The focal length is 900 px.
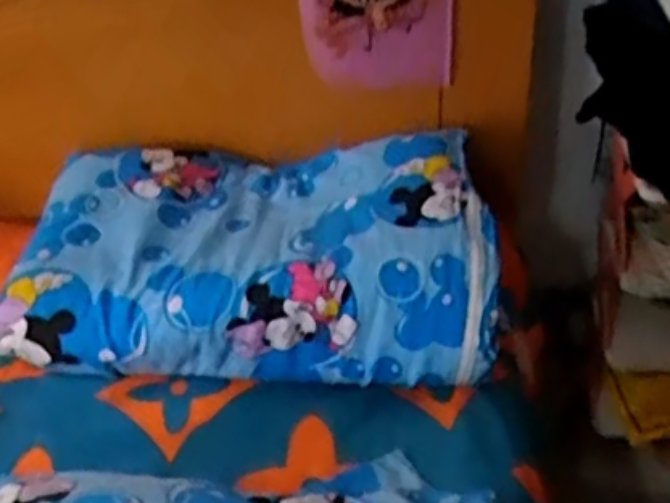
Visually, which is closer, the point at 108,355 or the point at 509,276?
the point at 108,355

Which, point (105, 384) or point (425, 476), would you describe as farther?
point (105, 384)

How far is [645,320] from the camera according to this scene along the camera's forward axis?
1.342 metres

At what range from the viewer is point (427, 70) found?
1.214 meters

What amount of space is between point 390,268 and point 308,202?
198 millimetres

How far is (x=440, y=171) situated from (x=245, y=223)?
0.253 metres

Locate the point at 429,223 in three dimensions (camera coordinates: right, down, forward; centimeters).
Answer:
(11.0, -3.3, 105.8)

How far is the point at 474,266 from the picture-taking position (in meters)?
1.003

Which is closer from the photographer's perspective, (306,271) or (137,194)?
(306,271)

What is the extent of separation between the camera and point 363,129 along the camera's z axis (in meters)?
1.325

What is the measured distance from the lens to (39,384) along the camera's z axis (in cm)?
109.6

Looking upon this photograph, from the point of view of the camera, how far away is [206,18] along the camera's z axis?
4.224 ft

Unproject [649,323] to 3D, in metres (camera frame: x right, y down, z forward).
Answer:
(0.470, 0.107, 1.348)

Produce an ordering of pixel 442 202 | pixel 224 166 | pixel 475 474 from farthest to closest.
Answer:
pixel 224 166 > pixel 442 202 > pixel 475 474

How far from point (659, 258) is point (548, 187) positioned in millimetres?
272

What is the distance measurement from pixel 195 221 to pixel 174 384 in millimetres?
207

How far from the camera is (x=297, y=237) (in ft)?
3.561

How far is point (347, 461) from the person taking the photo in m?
1.041

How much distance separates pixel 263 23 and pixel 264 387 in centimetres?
50.8

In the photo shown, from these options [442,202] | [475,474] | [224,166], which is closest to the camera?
[475,474]

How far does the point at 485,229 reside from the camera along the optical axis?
1.047 meters

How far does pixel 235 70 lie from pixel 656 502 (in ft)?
3.397

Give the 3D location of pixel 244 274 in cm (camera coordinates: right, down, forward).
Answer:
(-10.3, 2.6, 101.9)
